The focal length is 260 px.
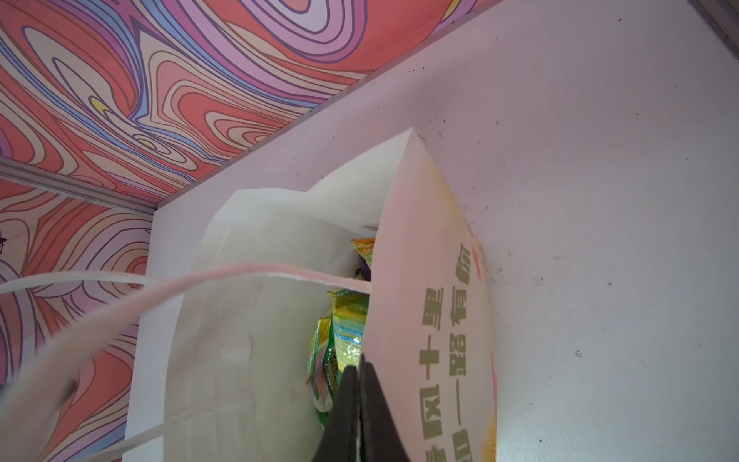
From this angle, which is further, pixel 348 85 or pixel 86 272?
pixel 86 272

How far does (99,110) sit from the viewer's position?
518 mm

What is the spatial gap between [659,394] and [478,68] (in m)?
0.399

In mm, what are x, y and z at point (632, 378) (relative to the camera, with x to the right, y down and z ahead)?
(255, 127, 237)

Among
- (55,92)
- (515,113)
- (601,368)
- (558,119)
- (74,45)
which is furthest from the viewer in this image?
(55,92)

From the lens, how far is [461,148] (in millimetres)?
367

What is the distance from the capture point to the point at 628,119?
11.11 inches

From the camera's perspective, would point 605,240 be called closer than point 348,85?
Yes

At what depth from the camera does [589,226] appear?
0.908 feet

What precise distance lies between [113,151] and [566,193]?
0.885 meters

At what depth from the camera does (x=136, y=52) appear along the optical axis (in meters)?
0.434

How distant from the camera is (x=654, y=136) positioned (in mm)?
269

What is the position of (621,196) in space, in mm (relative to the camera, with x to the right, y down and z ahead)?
(280, -33, 270)

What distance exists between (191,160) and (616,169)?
2.666 ft

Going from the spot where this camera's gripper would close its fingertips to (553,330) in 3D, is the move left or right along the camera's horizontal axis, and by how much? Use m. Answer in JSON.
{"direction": "right", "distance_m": 0.210}

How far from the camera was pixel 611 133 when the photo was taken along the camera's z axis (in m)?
0.286

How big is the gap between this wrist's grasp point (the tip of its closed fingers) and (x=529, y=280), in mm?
280

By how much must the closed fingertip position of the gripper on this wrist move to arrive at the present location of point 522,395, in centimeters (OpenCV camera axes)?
(17.8, 11.2, 17.8)

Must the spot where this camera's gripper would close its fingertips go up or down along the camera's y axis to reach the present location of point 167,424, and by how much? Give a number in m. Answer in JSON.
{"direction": "down", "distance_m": 0.054}

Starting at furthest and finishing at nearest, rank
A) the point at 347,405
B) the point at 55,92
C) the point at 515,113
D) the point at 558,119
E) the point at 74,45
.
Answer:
1. the point at 55,92
2. the point at 74,45
3. the point at 515,113
4. the point at 558,119
5. the point at 347,405

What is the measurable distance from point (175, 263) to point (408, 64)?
68.7 cm

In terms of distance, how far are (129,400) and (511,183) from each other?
98.7 centimetres

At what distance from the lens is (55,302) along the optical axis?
0.611 m

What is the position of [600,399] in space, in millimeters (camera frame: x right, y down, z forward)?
(232, 149, 244)

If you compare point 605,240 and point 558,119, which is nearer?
point 605,240

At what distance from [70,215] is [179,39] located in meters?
0.576

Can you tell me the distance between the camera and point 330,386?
20.1cm
